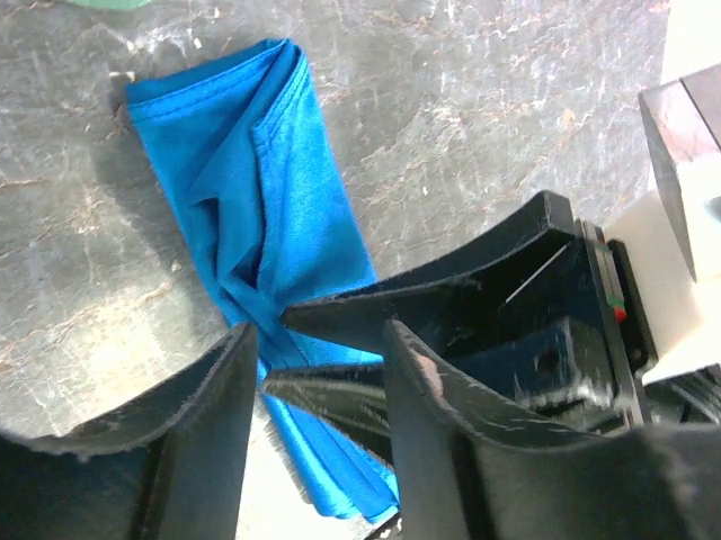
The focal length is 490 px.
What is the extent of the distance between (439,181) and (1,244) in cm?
24.4

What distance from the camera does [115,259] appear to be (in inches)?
7.01

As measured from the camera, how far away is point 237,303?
0.675 feet

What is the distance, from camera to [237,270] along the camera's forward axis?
0.204m

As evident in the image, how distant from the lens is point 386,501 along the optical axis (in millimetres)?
273

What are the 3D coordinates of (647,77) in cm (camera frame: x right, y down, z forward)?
(32.2, -21.8, 57.2)

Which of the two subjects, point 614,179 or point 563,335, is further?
point 614,179

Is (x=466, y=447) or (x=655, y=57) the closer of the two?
(x=466, y=447)

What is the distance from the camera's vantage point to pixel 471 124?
13.16 inches

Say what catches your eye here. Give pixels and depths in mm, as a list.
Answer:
- napkin [256,191]: 198 mm

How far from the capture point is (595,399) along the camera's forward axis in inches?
5.06

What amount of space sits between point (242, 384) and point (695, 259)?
0.119 meters

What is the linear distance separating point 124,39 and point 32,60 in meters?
0.032

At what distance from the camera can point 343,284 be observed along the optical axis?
246mm

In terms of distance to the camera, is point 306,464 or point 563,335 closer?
point 563,335

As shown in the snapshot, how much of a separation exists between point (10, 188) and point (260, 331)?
4.26 inches

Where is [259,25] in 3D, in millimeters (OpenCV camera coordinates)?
(-44, -105, 206)

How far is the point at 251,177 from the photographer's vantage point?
7.66 inches
